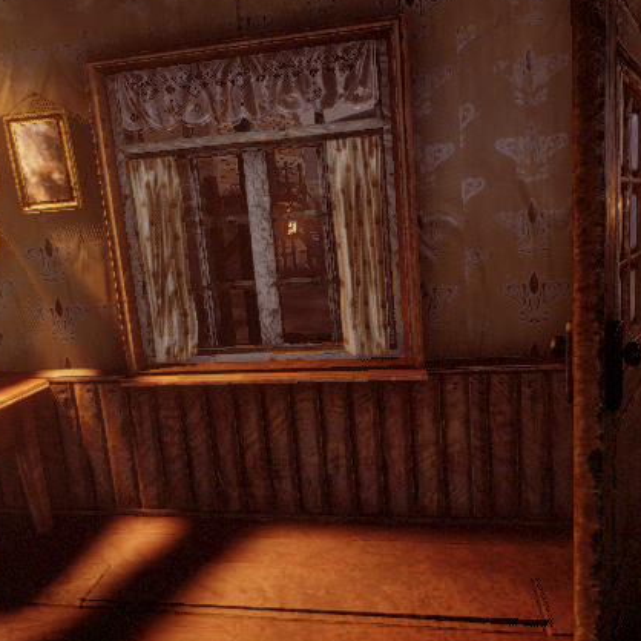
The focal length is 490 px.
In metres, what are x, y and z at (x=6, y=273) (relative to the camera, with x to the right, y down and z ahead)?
(-1.74, -0.27, 2.83)

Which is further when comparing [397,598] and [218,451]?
[218,451]

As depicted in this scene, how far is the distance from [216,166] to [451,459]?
24431 mm

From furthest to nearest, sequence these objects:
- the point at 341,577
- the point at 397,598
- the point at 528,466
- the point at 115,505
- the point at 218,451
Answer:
the point at 115,505 → the point at 218,451 → the point at 528,466 → the point at 341,577 → the point at 397,598

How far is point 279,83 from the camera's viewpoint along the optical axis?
224 cm

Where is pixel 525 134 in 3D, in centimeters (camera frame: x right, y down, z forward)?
(93, -85, 213)

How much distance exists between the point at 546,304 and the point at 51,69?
274 centimetres

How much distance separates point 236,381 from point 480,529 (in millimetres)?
1440

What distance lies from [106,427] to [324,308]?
39.1 feet

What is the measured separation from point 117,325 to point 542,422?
89.4 inches

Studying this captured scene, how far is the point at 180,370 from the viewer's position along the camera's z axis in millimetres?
2642

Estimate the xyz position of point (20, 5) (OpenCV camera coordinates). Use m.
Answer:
(-1.51, -1.60, 2.48)

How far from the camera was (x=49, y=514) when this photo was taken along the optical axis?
9.51 feet

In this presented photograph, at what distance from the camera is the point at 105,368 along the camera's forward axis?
2.83m

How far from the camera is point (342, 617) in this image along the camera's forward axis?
206 centimetres

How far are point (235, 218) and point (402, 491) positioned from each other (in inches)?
65.1

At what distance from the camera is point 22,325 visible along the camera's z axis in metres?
2.88

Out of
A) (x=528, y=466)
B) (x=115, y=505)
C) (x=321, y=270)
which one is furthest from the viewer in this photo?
(x=321, y=270)

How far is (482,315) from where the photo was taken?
7.68ft

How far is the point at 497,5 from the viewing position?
6.69 feet

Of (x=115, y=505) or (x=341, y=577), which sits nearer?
(x=341, y=577)

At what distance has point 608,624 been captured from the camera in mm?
1724

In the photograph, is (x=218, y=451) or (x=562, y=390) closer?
(x=562, y=390)
